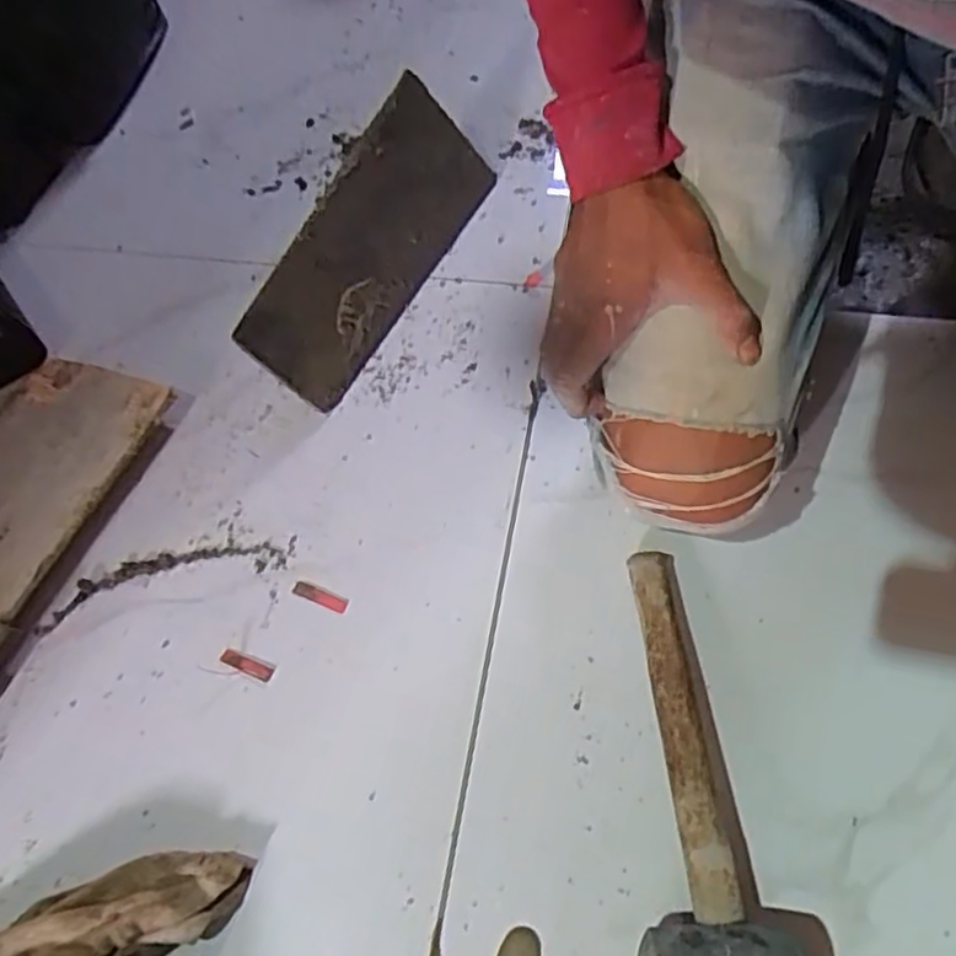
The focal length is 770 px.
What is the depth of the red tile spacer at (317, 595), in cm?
54.1
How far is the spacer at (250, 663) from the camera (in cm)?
51.9
